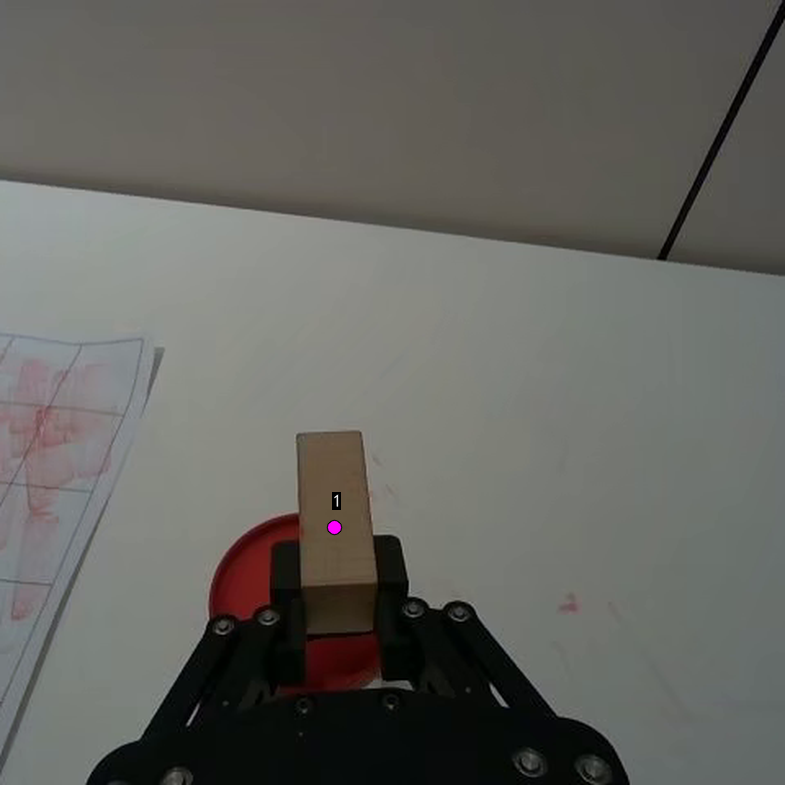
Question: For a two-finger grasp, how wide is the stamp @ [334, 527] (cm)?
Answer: 1.8

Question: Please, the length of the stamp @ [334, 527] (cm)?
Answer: 5.2

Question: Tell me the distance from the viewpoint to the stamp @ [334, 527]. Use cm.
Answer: 16.4

